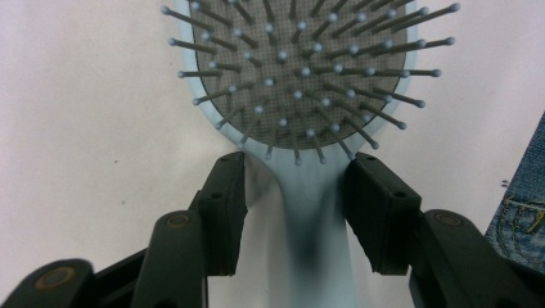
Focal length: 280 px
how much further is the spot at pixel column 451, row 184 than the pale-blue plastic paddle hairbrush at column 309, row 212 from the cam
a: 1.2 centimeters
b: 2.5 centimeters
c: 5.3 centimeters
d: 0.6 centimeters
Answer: b
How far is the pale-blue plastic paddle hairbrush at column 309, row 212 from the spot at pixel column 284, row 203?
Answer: 0.8 centimeters
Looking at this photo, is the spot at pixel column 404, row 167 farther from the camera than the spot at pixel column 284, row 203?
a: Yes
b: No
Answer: a
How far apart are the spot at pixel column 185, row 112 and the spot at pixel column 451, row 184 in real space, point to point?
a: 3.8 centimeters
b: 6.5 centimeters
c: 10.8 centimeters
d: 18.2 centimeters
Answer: c
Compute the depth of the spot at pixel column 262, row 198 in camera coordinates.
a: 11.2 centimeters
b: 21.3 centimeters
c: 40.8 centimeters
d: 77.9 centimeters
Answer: a
